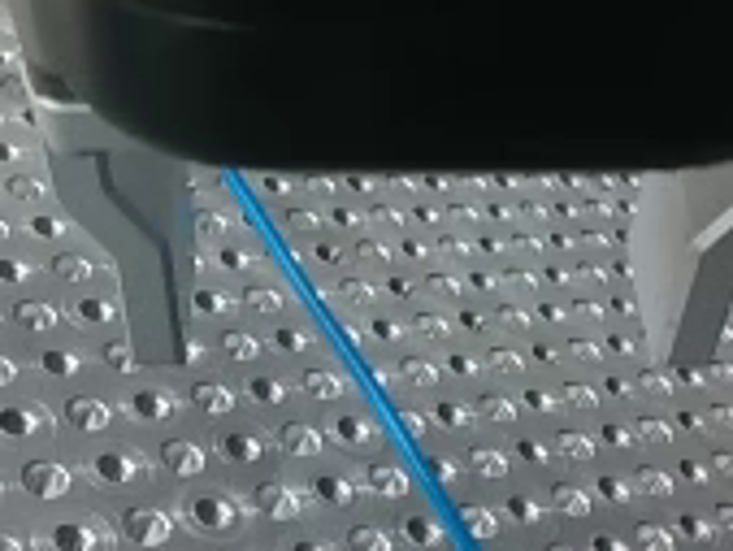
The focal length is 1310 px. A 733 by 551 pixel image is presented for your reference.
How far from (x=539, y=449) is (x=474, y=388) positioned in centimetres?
2.1

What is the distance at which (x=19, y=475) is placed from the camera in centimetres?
23.3

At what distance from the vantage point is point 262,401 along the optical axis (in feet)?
0.902

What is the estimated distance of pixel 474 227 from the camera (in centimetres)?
37.0

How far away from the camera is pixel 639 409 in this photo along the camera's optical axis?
0.329 metres

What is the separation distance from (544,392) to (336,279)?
2.25 inches

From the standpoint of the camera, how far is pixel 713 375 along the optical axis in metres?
0.356

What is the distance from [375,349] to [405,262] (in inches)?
1.63

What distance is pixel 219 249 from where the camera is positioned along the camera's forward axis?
31.2 centimetres

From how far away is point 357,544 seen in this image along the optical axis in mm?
254

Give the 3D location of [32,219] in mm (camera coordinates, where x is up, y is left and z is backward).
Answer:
(13, 75, -293)

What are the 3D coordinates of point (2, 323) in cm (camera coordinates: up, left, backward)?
(-1.0, 7.3, -26.2)

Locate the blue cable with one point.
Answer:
[409, 444]

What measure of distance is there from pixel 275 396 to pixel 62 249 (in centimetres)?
5.8

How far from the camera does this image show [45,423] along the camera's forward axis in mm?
246

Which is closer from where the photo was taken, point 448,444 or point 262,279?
point 448,444
